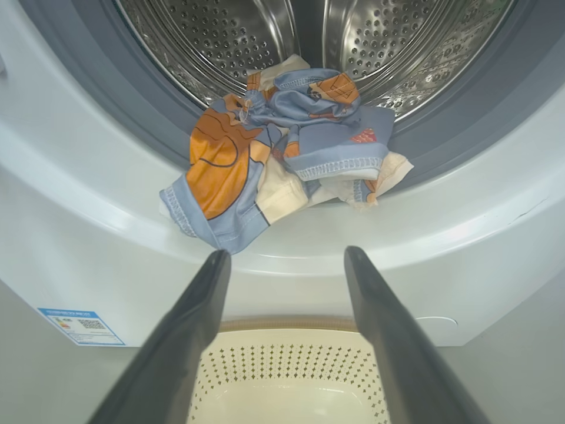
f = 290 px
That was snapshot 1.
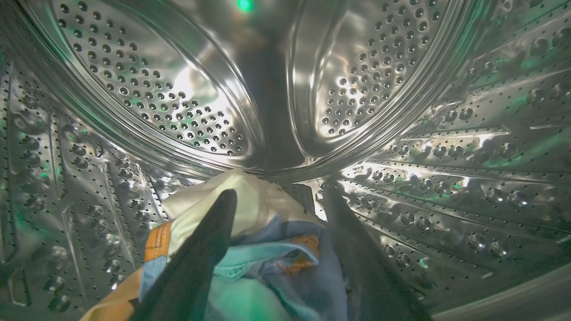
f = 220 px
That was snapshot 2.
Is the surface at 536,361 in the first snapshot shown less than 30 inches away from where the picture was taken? yes
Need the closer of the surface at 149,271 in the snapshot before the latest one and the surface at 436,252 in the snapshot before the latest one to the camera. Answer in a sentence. Of the surface at 436,252 in the snapshot before the latest one and the surface at 149,271 in the snapshot before the latest one, the one nearer the lens is the surface at 436,252 in the snapshot before the latest one.
